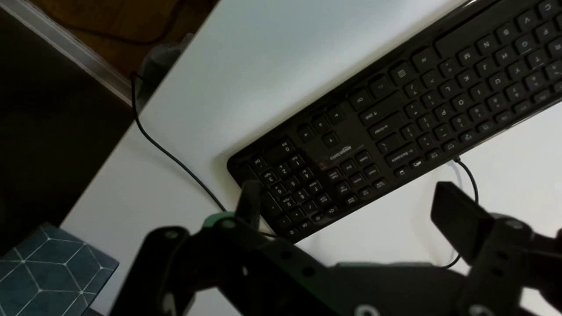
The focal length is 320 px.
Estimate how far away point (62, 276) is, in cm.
42.1
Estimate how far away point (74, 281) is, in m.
0.425
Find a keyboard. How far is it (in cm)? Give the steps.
Pixel: (469, 78)
Edges: (380, 59), (438, 166)
Apparent span = √((438 − 380)² + (166 − 59)²) = 122 px
True span ≈ 13.4 cm
Depth = focal length × true span ÷ apparent span = 320 × 13.4 ÷ 122 = 35.1 cm
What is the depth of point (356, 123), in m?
0.347
